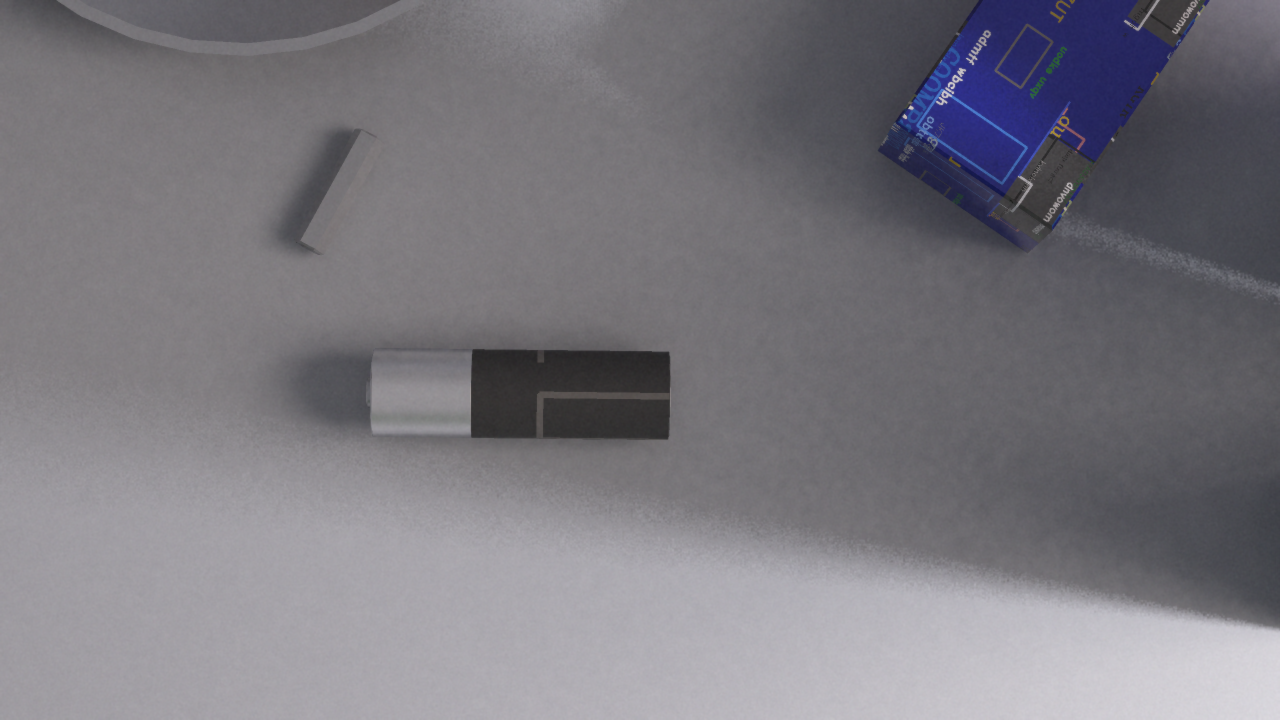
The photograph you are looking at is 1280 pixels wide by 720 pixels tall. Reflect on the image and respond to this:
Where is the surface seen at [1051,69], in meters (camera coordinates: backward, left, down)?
(-0.725, -0.094, -0.067)

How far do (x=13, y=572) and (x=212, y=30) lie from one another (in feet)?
0.45

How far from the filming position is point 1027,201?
28.40 inches

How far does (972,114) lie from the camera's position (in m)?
0.72

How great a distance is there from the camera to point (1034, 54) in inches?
28.53

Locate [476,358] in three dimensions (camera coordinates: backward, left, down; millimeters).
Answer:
(-737, 38, 0)

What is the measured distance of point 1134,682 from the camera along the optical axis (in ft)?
2.46

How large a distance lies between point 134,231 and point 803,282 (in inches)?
6.34

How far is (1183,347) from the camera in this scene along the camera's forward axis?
76.0cm

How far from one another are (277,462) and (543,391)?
6.8 centimetres

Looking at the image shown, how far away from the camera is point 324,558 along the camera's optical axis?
0.75 meters

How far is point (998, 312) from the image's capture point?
759 mm

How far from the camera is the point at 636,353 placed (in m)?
0.74

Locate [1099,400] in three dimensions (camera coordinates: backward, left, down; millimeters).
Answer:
(-758, -110, 10)

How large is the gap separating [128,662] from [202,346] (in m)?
0.08

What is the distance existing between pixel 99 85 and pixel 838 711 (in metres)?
0.23

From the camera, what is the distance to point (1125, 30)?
726mm

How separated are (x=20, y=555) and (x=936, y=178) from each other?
0.23 m
